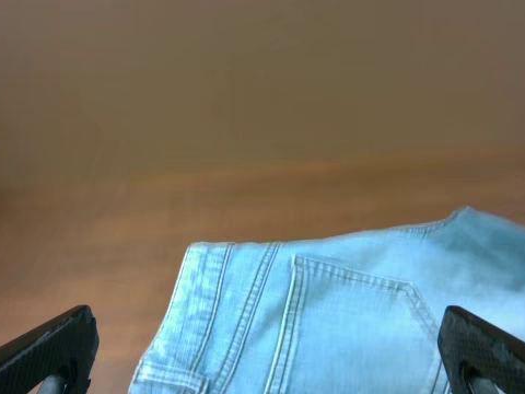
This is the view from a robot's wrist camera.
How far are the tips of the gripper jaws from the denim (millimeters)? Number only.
206
